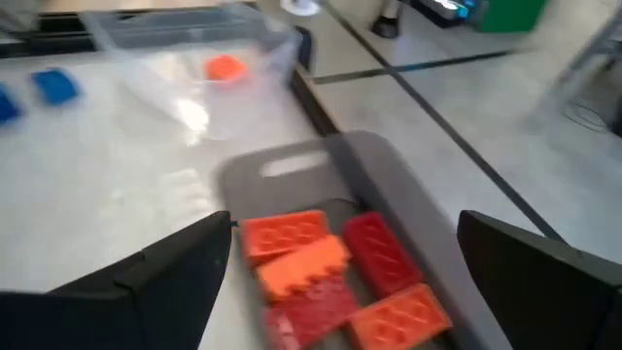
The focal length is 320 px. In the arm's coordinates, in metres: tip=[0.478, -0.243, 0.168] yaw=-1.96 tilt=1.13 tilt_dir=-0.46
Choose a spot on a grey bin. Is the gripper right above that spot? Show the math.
Grey bin: pixel (390, 194)
Going straight down, the gripper lands at: (298, 337)
Gap right in the image ≈ 0.069 m
Gap up in the image ≈ 0.106 m
Image right, in the arm's axes = (cos(yaw), sin(yaw)) = (cos(-1.96), sin(-1.96)) = (-0.379, -0.925)
Image up, in the arm's axes = (-sin(yaw), cos(yaw)) = (0.925, -0.379)
Move = gap right × image right + gap up × image up = 0.069 × (-0.379, -0.925) + 0.106 × (0.925, -0.379) = (0.072, -0.104) m
Goal = tip + move = (0.478, -0.243) + (0.072, -0.104) = (0.550, -0.347) m
Distance to move = √(0.072² + (-0.104)²) = 0.126 m
Lined up (within 0.02 m)? 0.126 ≥ 0.02, so no
